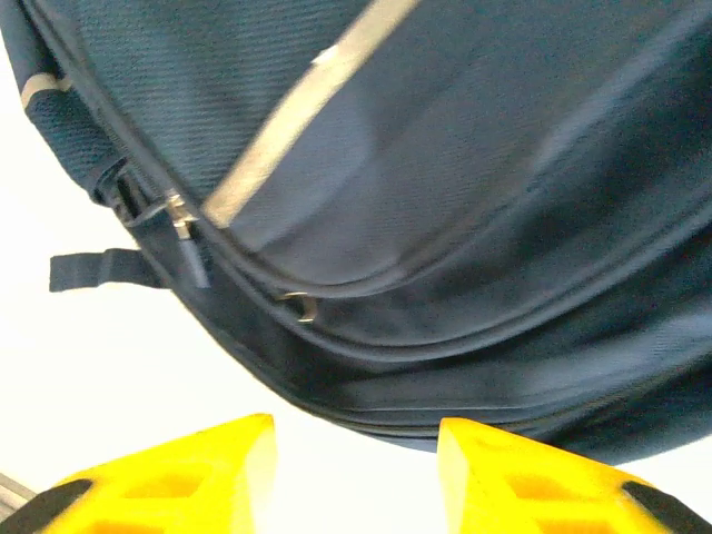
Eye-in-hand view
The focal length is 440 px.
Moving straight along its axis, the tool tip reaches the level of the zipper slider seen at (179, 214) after 0.080 m.
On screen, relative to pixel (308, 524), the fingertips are higher.
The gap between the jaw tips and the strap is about 0.281 m.
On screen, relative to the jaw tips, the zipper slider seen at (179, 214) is higher.
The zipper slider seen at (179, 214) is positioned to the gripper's left.
